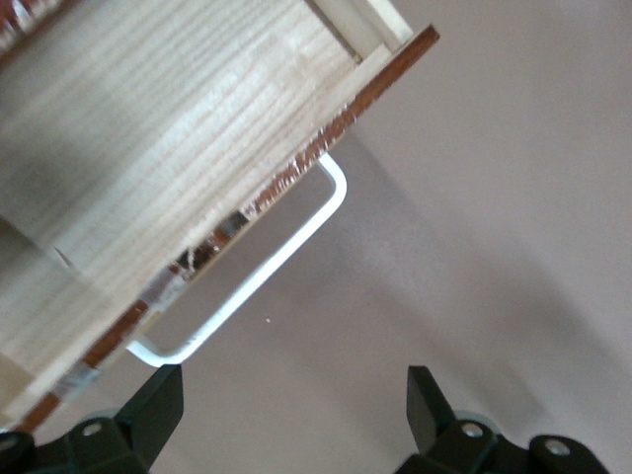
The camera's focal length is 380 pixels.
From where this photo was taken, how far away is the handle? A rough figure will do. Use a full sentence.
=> The handle lies at roughly 214 mm from the camera.
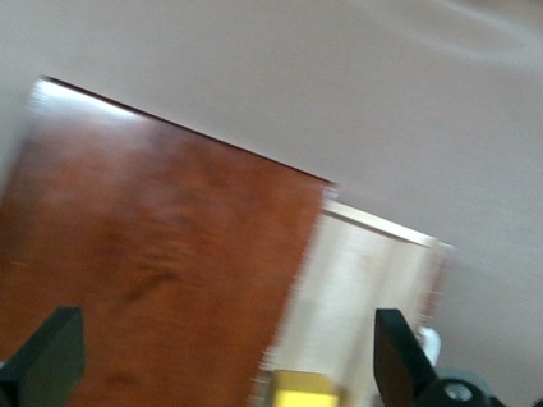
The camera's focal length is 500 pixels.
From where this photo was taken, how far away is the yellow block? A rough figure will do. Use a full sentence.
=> The yellow block lies at roughly 442 mm from the camera.
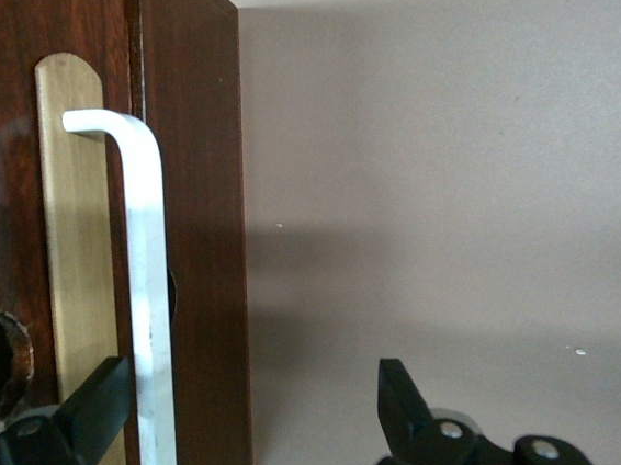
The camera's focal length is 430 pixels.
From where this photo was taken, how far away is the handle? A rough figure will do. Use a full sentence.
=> The handle lies at roughly 139 mm from the camera.
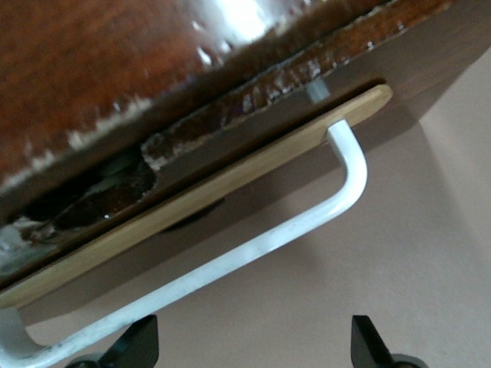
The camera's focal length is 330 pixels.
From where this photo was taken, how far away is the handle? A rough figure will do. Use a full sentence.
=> The handle lies at roughly 130 mm from the camera.
